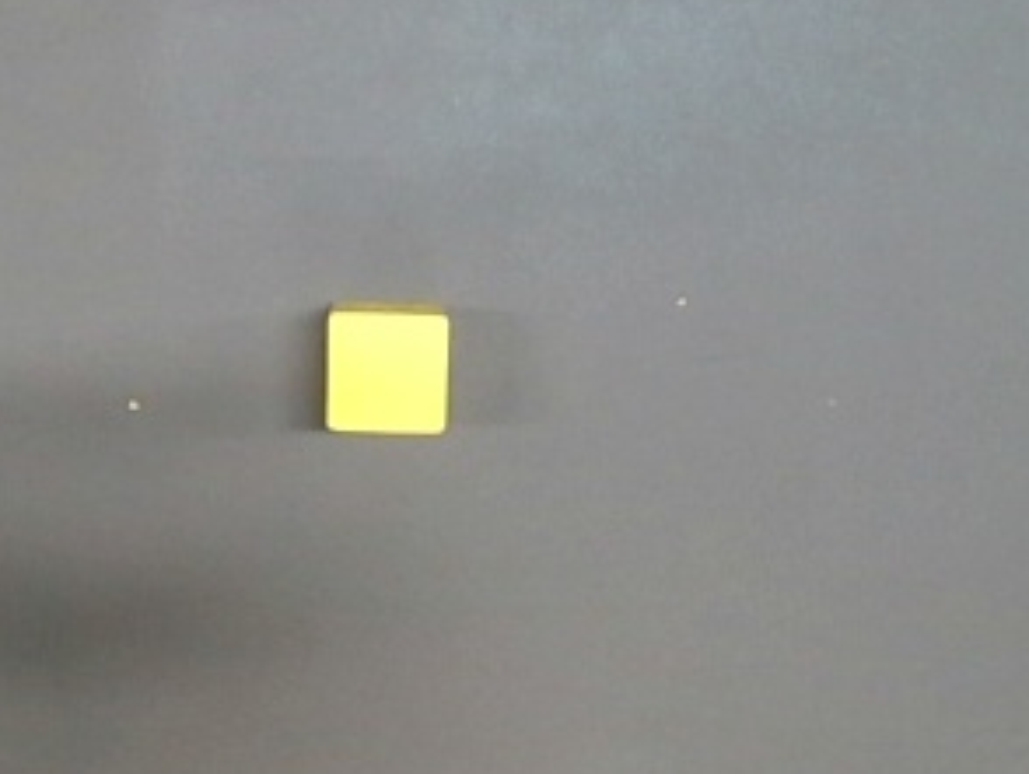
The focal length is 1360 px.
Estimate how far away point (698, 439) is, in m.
0.611
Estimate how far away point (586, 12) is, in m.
0.571
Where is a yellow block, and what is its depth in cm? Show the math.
Position in the image: (386, 348)
Edges: (388, 306), (388, 432)
Apparent size = 432 − 306 = 126 px
True size ≈ 5.2 cm
Distance = focal length × true size ÷ apparent size = 1360 × 5.2 ÷ 126 = 56.1 cm
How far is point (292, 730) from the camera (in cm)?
64.8
